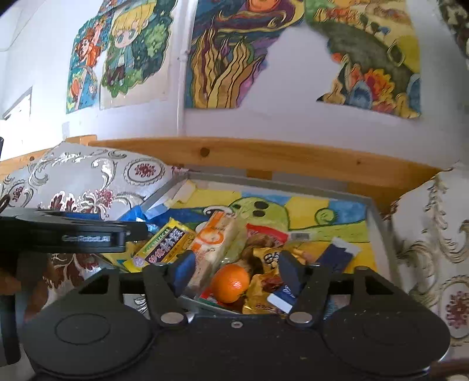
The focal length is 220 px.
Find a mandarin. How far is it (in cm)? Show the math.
Location: (230, 283)
Endpoints: (215, 298), (245, 268)
Size in the image = √((245 − 215)² + (298 − 268)²) = 42 px
True size ≈ 3.8 cm
Distance from the camera = focal length × true size ÷ size in the image = 220 × 3.8 ÷ 42 = 19.9 cm
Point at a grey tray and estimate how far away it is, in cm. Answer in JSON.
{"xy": [378, 222], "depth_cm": 27.5}
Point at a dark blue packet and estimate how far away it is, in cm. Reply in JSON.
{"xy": [337, 258], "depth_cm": 22.7}
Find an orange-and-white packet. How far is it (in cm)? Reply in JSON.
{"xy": [211, 243], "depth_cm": 24.3}
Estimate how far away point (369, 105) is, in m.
0.351
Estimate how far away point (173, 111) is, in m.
0.472
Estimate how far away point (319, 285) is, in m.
0.074
